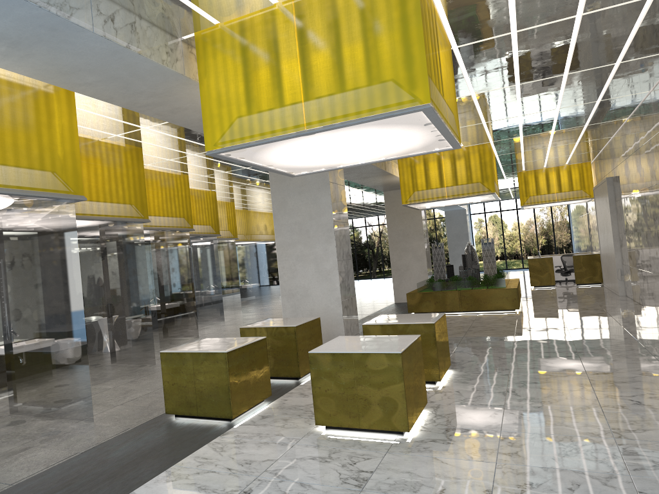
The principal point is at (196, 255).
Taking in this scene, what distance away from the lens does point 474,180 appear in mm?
19168

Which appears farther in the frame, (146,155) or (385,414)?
(146,155)

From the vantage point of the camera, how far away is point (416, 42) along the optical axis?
6480mm

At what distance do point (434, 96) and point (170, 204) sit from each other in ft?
41.5

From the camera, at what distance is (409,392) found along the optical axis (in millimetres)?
7457

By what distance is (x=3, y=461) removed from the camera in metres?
7.81

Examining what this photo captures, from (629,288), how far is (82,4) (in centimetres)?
2225

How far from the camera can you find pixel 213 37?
25.8 ft

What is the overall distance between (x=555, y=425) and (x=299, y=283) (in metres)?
7.49

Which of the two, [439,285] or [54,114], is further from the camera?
[439,285]

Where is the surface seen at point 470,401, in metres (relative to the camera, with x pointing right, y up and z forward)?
(4.35, -2.32, 8.74)

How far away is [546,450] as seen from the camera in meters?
6.43

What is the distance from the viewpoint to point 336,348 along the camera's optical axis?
26.0 feet

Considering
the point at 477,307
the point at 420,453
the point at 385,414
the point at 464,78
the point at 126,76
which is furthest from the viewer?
the point at 477,307

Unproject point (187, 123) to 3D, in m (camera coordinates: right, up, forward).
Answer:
(-0.16, 2.61, 10.83)

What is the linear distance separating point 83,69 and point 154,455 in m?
5.38

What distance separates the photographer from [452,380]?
10179mm

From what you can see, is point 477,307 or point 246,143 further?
point 477,307

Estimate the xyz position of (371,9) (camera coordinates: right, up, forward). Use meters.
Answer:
(2.16, 3.01, 6.74)

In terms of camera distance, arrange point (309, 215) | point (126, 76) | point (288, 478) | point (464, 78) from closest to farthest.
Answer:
point (288, 478), point (126, 76), point (464, 78), point (309, 215)

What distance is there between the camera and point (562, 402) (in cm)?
821

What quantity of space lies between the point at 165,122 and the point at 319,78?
6115 mm

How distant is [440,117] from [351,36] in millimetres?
1599
